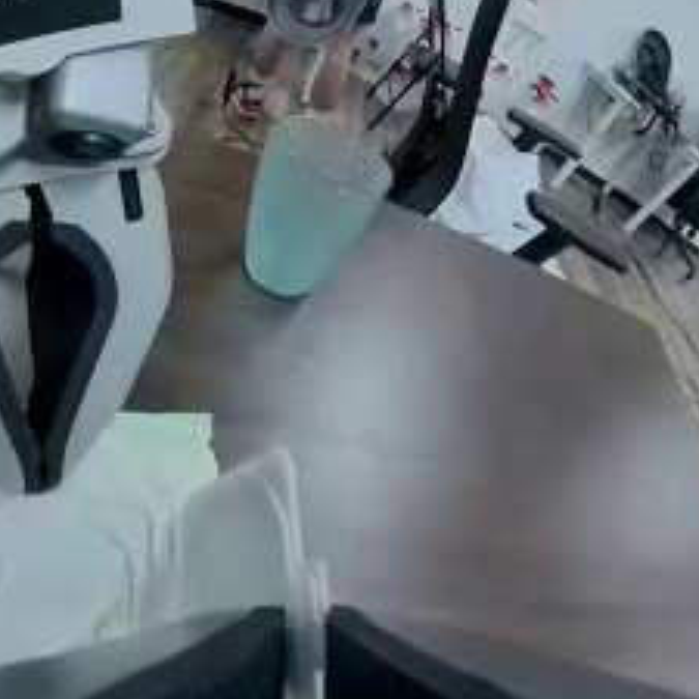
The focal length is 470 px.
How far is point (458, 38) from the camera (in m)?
2.427
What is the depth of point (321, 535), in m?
0.243
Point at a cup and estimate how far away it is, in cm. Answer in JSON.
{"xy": [321, 187], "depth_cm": 24.9}
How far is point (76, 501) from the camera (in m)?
0.156
